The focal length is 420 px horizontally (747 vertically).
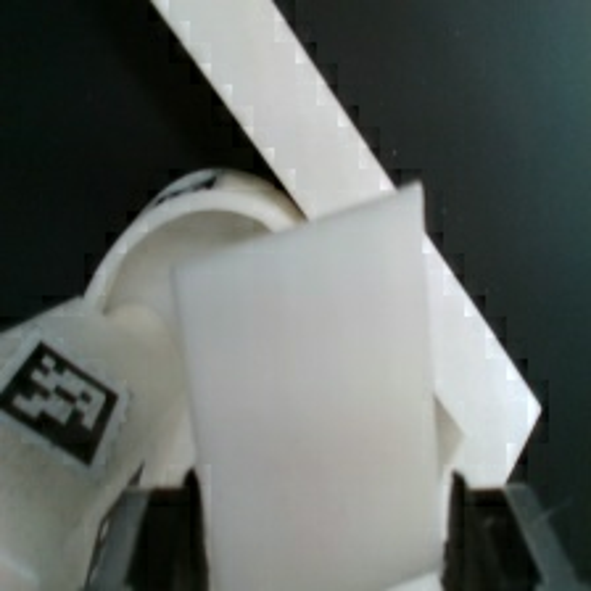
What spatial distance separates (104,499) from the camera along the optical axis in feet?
0.28

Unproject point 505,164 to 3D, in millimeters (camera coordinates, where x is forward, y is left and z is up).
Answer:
(152, -75, 26)

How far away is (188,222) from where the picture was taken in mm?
155

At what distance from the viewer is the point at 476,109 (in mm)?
148

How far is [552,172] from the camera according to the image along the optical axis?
0.15 m

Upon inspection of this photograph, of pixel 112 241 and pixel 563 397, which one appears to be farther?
pixel 563 397

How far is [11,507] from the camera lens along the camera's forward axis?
0.07 meters

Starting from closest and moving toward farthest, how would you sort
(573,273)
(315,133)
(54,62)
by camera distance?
(315,133) < (54,62) < (573,273)

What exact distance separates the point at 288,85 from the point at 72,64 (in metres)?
0.07

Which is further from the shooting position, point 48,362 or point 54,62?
point 54,62

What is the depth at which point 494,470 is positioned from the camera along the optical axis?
0.444ft

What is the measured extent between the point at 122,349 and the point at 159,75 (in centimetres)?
5.4

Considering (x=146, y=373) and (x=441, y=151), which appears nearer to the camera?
(x=146, y=373)

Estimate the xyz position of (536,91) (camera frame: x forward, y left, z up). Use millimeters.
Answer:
(148, -84, 40)

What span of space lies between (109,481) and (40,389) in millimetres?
19

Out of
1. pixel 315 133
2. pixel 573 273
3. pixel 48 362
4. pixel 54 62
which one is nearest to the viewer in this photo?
pixel 48 362

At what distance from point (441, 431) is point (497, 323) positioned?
44 millimetres

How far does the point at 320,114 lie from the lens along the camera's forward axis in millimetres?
115

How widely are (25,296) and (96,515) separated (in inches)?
3.55

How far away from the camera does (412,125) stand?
0.15m

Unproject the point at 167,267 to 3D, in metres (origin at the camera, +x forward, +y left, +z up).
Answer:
(0.159, 0.050, 0.005)

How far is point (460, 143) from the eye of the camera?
0.490 ft

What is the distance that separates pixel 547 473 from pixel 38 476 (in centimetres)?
18.3
